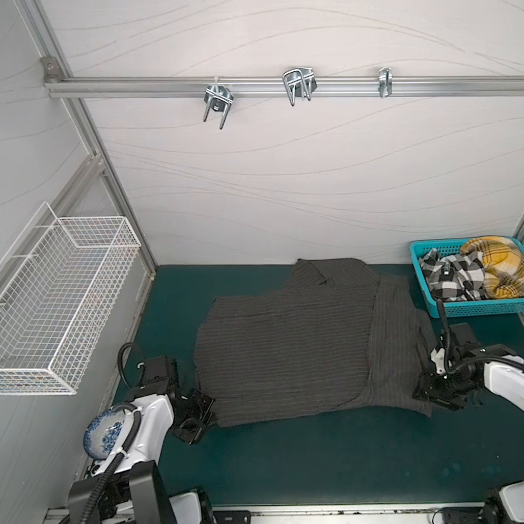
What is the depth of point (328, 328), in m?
1.090
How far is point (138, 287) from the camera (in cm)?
121.6
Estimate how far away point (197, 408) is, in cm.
76.5
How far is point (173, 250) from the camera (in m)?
1.229
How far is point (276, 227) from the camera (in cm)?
115.1
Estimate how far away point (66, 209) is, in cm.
80.3
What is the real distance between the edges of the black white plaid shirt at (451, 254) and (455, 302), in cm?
16.3
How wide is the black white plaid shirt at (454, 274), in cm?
18.2
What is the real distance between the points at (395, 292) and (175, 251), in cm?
73.1
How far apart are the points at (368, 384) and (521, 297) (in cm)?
51.8
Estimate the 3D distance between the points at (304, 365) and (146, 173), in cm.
67.9
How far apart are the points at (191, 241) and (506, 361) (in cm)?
97.6
